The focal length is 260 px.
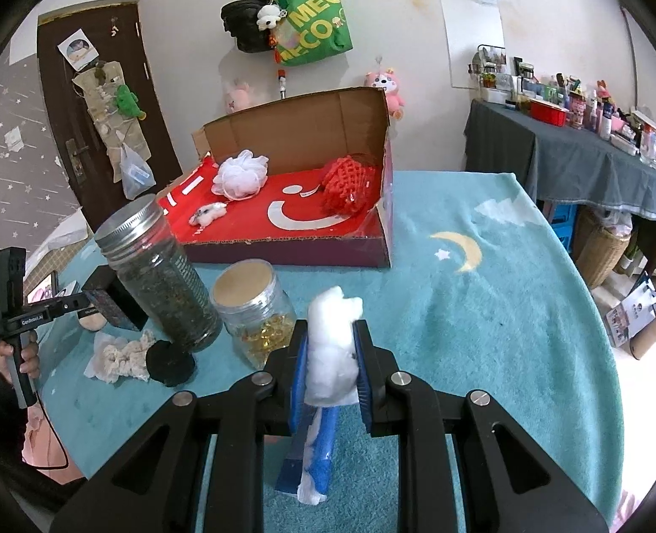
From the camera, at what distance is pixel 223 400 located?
7.2cm

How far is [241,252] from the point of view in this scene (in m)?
0.251

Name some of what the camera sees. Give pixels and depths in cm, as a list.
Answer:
- red-lined box (314, 252): 23.2 cm
- white cotton wad (333, 348): 9.9 cm

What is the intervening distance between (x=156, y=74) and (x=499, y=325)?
2.041m

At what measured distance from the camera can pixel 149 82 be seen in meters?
1.089

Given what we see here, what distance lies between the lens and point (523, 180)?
1.745 feet

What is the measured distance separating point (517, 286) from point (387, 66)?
1196 millimetres

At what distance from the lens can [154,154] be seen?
4.294 ft

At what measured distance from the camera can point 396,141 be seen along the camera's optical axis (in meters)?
1.174

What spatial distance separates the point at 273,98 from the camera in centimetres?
114.8

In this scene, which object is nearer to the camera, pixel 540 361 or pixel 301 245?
pixel 540 361

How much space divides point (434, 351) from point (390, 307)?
5.3 cm

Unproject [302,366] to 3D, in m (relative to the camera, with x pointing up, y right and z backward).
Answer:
(-0.037, -0.009, -0.090)

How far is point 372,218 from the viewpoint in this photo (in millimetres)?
193

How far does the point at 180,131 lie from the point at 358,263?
1.774 meters

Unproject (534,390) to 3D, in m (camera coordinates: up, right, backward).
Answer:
(-0.084, 0.138, -0.119)

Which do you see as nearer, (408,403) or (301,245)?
(408,403)

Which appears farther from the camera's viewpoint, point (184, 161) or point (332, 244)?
point (184, 161)
